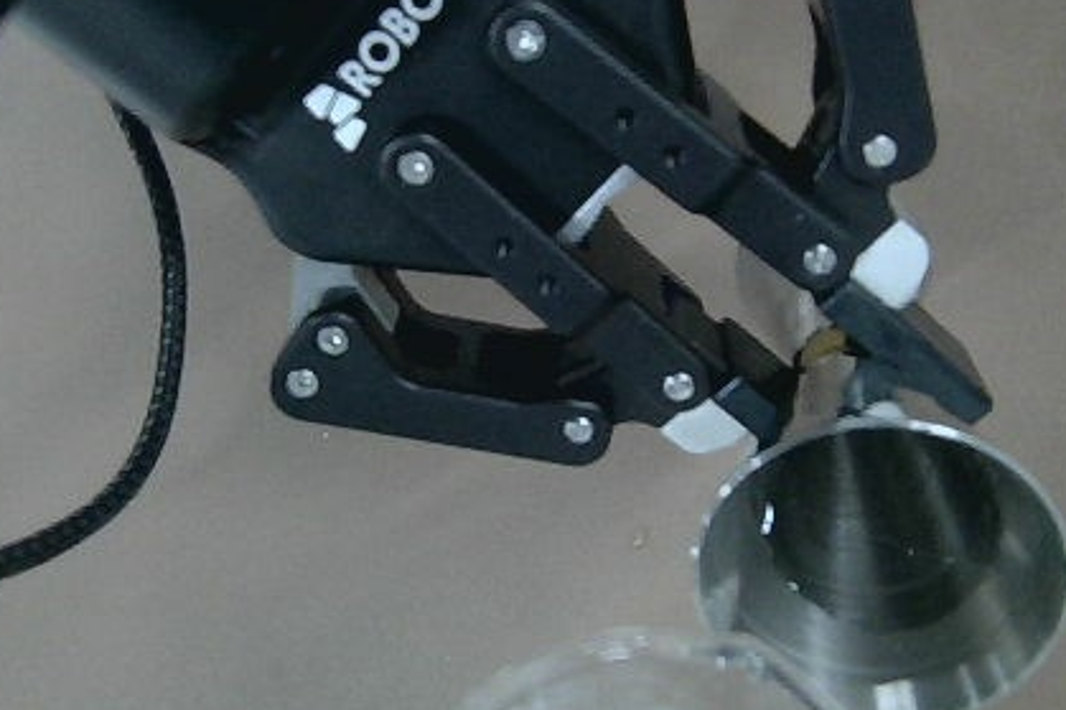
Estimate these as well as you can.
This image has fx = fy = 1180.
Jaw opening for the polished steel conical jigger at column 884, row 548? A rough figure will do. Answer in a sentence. The polished steel conical jigger at column 884, row 548 is roughly 4 centimeters across.
